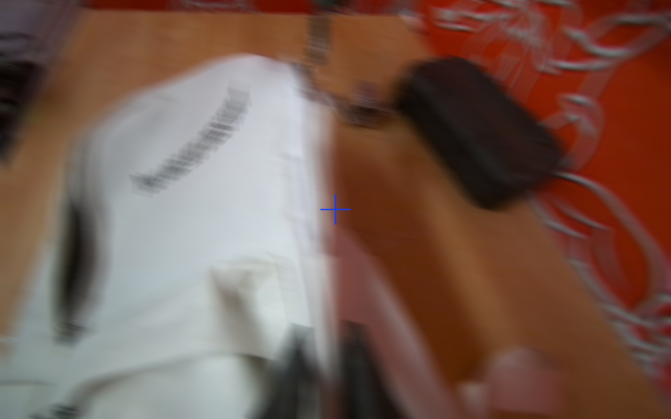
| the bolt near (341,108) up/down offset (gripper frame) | Up by 42 millimetres |
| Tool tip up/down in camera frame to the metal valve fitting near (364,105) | Up |
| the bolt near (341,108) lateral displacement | Right by 27 millimetres |
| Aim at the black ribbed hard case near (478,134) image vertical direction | Up |
